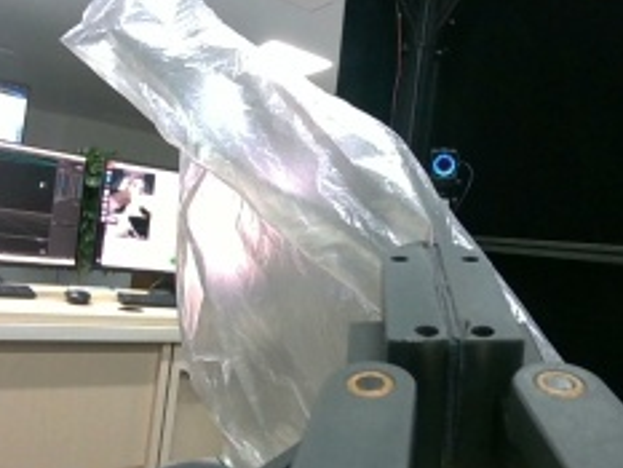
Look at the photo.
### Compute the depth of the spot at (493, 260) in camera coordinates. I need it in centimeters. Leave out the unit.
136.4

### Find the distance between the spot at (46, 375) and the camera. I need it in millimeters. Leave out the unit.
1518

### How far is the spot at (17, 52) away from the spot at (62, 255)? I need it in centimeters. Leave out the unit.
339.9

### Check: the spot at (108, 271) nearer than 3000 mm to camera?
yes

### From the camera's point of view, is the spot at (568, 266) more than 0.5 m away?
yes

